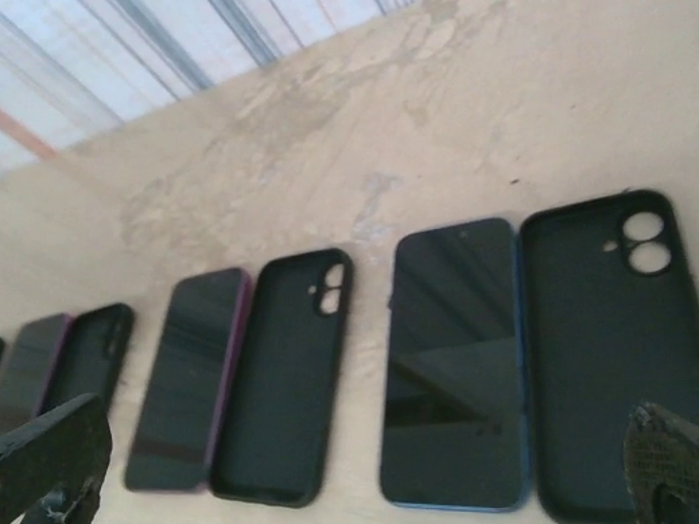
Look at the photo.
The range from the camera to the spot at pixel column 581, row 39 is 33.4 centimeters.
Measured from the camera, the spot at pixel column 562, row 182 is 29.1 centimeters away.
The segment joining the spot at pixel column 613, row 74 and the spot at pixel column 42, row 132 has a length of 63.3 centimeters.
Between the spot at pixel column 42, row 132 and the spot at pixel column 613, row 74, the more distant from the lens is the spot at pixel column 42, row 132.
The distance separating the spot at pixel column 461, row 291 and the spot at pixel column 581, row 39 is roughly 19.1 centimeters.
